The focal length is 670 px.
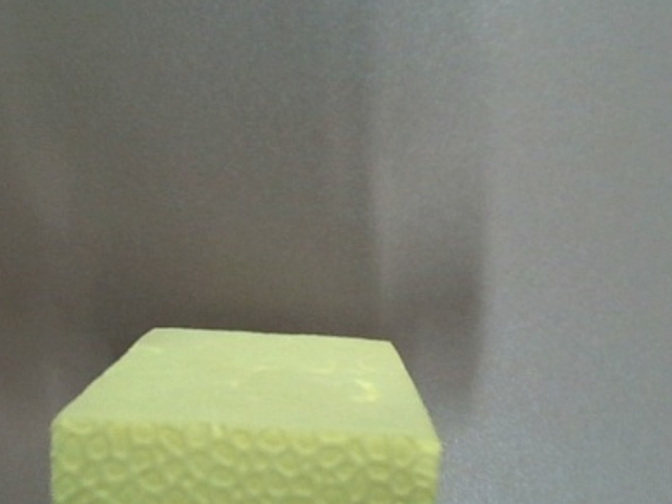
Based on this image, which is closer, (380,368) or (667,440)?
(380,368)

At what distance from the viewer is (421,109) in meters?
0.170

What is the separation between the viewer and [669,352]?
175 millimetres

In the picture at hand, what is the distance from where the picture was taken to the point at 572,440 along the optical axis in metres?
0.178

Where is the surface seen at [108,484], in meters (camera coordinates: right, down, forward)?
(-0.035, 0.035, 0.101)

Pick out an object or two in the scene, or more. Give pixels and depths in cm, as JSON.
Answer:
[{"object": "yellow cube", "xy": [248, 497], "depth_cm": 10.2}]

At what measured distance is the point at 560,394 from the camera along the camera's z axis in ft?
0.579

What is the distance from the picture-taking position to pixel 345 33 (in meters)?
0.169

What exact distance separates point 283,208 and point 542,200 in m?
0.066

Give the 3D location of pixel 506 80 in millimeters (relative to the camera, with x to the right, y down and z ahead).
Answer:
(42, -43, 169)

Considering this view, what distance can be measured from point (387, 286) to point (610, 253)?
57mm

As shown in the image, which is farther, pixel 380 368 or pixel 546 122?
pixel 546 122

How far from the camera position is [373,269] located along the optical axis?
0.174m

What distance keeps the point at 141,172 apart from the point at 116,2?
0.143 ft

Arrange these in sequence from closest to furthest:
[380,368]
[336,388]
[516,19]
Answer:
[336,388], [380,368], [516,19]

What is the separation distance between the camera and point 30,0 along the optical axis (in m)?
0.168

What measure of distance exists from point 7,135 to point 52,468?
104 mm

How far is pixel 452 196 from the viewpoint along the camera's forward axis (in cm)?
17.2
